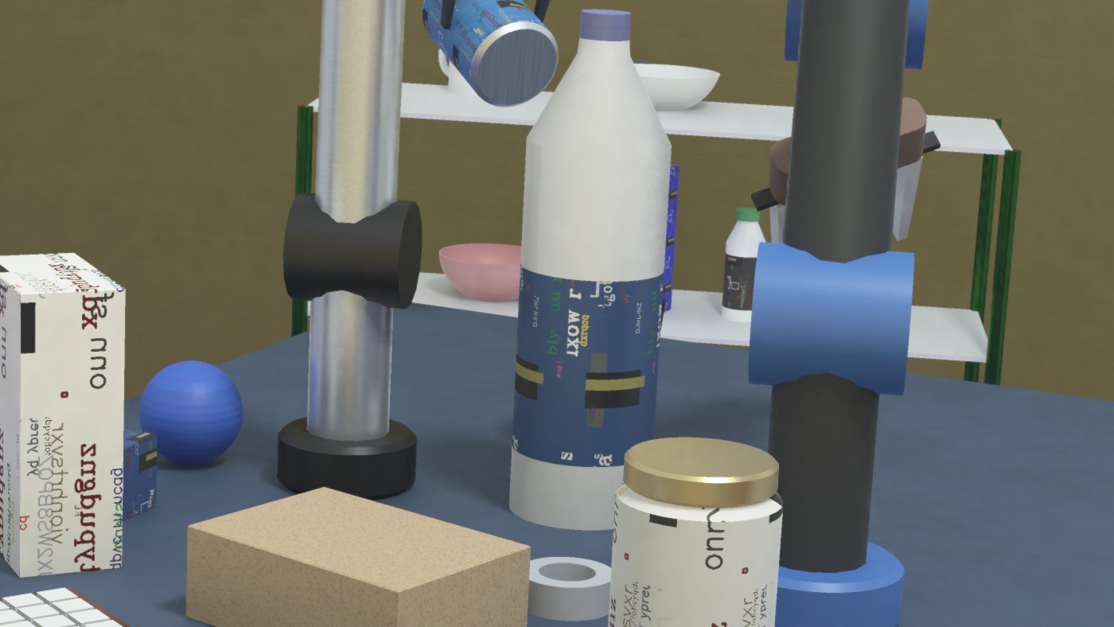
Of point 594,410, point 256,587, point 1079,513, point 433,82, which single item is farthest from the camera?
point 433,82

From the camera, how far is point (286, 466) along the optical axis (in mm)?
1552

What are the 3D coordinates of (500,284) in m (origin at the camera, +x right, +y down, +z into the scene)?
(-0.073, -0.038, 3.200)

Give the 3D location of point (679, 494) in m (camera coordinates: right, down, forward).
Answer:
(0.058, 0.085, 1.158)

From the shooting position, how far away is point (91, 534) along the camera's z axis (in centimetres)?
138.1

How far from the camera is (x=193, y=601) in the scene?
4.311 feet

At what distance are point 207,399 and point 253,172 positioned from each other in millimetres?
2804

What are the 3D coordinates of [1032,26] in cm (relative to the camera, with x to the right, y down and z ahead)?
(80.1, -48.3, 416.8)

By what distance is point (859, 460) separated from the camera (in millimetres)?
1330

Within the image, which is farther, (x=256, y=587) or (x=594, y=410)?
(x=594, y=410)

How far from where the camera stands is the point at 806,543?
4.378 feet

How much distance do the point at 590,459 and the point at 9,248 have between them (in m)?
3.089

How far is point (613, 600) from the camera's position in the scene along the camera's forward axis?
3.922 feet

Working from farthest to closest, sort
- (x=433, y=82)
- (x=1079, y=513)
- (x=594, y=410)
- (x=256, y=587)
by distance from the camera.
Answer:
(x=433, y=82) → (x=1079, y=513) → (x=594, y=410) → (x=256, y=587)

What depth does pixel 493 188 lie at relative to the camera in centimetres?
431.1

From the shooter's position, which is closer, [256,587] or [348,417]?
[256,587]

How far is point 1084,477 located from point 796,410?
43.0cm

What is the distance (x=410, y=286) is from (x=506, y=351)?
0.417 metres

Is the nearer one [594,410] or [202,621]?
[202,621]

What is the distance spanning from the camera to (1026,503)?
1613 millimetres

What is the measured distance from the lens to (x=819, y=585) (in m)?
1.319

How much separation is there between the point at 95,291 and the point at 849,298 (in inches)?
16.10

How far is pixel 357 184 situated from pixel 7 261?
0.731 ft
